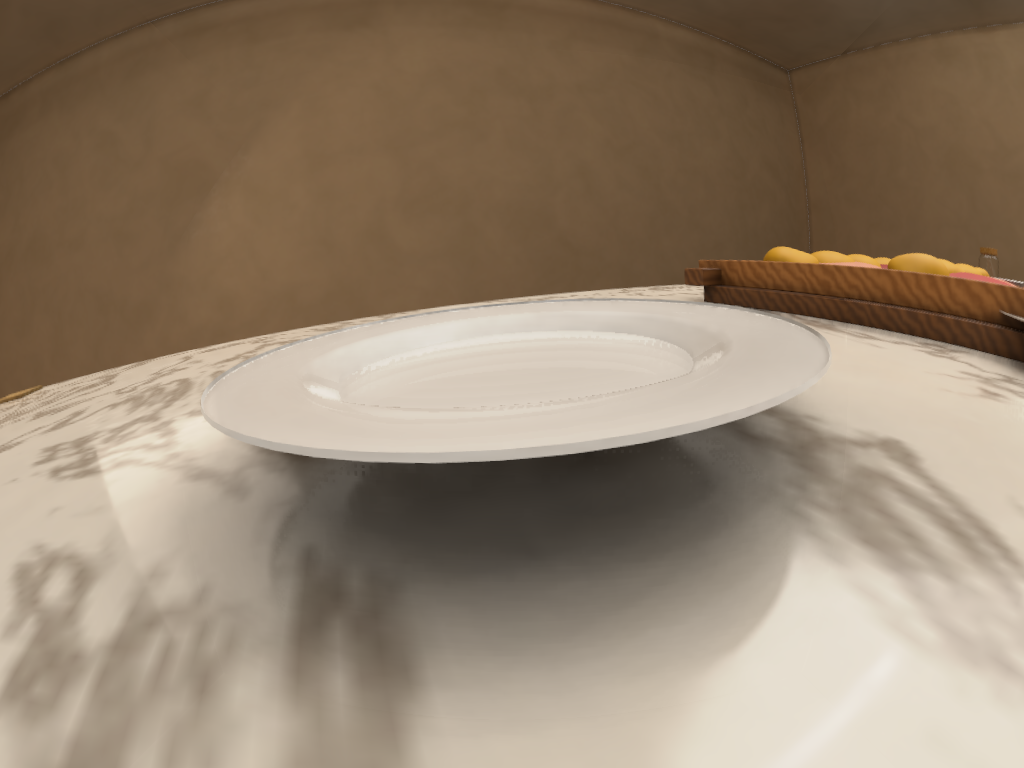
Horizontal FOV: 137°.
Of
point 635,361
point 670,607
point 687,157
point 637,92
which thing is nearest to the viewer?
point 670,607

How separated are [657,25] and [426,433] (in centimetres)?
422.9

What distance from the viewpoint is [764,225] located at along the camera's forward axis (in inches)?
135.93

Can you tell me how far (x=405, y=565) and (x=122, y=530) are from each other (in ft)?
0.362

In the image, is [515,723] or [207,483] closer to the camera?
[515,723]

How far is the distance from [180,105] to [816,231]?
18.914 feet

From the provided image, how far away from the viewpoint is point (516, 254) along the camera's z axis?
2.757m

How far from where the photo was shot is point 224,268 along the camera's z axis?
2152mm

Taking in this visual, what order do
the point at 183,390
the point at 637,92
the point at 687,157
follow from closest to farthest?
1. the point at 183,390
2. the point at 637,92
3. the point at 687,157

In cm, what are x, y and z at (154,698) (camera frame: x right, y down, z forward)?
(-6.8, 6.0, 4.5)

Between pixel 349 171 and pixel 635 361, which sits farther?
pixel 349 171

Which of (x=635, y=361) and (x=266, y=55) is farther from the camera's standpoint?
(x=266, y=55)

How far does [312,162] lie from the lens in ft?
7.165

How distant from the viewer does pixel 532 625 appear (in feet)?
0.238

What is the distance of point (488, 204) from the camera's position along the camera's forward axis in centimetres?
261.5

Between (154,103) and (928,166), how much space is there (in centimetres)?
609.0

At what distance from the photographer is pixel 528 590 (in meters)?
0.083

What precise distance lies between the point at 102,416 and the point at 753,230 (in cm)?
437.5

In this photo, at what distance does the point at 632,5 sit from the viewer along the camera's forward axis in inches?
97.47

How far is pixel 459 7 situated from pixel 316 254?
203.7 cm

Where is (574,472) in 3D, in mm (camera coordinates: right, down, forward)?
(20, 28, 132)

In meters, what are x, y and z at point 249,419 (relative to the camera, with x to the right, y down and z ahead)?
(-0.063, 0.008, 0.089)

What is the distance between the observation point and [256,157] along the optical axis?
2.049 m
